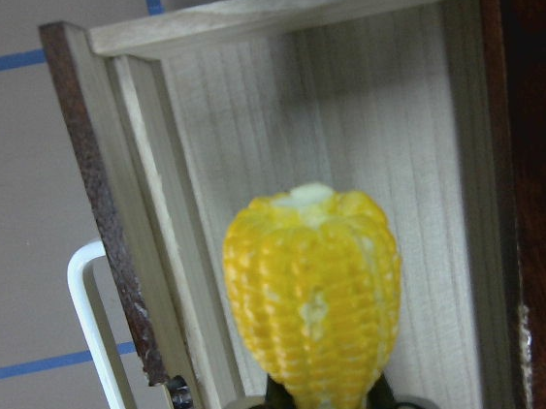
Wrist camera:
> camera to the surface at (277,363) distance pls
Somewhere near 122 mm.
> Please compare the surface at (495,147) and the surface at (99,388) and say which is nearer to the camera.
Closer: the surface at (495,147)
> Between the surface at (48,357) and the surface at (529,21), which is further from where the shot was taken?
Looks like the surface at (48,357).
